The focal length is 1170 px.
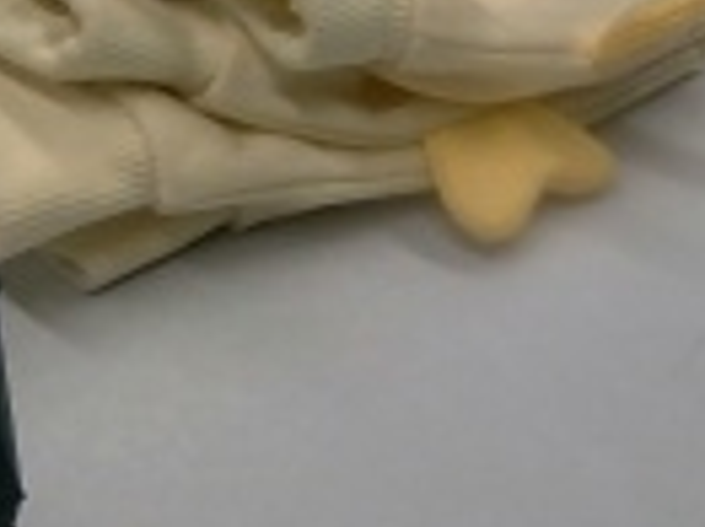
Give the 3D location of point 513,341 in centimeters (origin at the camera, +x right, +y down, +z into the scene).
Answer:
(3.1, 1.5, 21.7)

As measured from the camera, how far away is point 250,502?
18.6 cm

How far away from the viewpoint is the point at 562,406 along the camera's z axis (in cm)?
20.2

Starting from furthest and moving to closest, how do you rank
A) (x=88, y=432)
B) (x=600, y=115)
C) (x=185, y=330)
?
(x=600, y=115) > (x=185, y=330) > (x=88, y=432)

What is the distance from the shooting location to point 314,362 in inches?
8.36

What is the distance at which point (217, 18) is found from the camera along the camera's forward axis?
0.732 ft

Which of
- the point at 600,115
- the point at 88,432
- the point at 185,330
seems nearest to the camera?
the point at 88,432

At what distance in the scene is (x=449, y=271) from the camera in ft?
0.770

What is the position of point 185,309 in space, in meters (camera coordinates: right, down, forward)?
(-0.031, 0.009, 0.226)

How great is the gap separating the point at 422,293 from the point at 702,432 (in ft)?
0.201

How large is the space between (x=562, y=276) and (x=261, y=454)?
0.074 m

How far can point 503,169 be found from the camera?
23.9 centimetres

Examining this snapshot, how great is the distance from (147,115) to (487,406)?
81mm

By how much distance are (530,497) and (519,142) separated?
3.41 inches

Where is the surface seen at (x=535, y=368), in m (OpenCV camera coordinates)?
(0.034, 0.019, 0.210)

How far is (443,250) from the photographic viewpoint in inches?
9.46

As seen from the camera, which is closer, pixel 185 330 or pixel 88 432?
pixel 88 432

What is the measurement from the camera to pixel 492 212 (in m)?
0.235

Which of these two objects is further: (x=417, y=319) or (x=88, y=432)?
(x=417, y=319)

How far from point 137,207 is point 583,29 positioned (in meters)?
0.100

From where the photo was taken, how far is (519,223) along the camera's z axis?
0.237m
